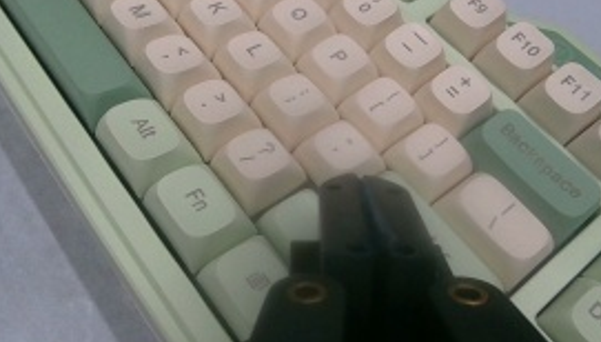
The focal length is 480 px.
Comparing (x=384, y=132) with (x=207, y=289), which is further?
(x=384, y=132)

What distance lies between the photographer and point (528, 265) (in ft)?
0.362

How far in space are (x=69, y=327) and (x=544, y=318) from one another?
0.113 meters

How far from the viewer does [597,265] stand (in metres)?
0.113

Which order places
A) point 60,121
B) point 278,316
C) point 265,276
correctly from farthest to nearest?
point 60,121
point 265,276
point 278,316

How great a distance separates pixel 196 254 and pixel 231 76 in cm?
5.2

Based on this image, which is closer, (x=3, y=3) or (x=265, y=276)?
(x=265, y=276)

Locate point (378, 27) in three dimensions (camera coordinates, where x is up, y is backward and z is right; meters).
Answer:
(0.041, -0.142, 0.023)

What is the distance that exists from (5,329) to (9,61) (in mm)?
70

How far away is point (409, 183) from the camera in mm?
121

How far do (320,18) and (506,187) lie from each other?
70 millimetres

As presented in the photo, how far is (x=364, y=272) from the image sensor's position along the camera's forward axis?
0.076 metres

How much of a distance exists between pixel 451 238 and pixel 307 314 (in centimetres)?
5.6

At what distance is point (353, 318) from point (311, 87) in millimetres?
71

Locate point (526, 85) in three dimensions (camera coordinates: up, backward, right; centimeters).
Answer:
(2.4, -13.7, 6.5)

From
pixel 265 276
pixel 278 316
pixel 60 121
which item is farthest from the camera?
pixel 60 121

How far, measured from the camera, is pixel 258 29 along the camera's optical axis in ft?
0.484

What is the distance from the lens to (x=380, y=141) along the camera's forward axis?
0.126m

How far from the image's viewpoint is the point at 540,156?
0.399 feet

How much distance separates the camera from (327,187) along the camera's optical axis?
4.10 inches

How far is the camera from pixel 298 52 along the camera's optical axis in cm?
14.0

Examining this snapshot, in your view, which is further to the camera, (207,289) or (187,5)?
(187,5)

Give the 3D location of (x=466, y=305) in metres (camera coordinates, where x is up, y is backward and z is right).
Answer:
(-0.019, -0.067, 0.024)
